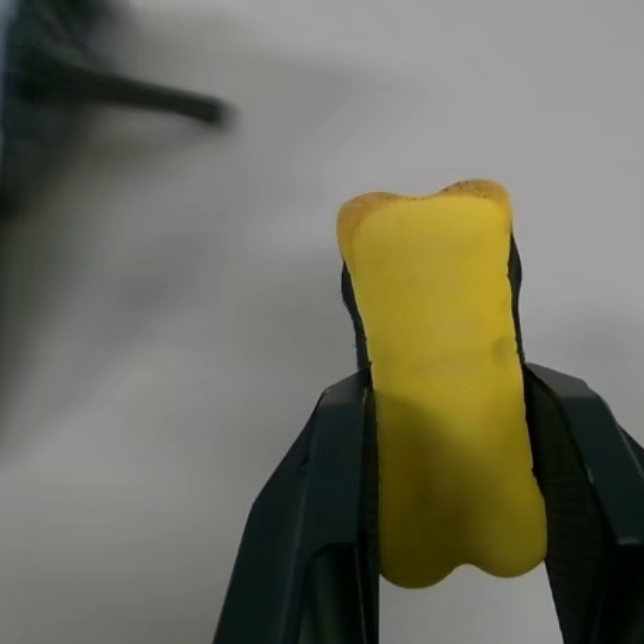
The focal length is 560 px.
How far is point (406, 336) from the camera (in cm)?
8.9
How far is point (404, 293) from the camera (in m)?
0.09
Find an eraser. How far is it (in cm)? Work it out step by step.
Position in the image: (438, 281)
Endpoints: (421, 196), (463, 563)
Size in pixels = sqrt((463 - 421)**2 + (563 - 196)**2) = 369 px
True size ~ 5.9 cm
Distance from the camera = focal length * true size / size in pixels = 560 * 5.9 / 369 = 9.0 cm
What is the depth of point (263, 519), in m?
0.07
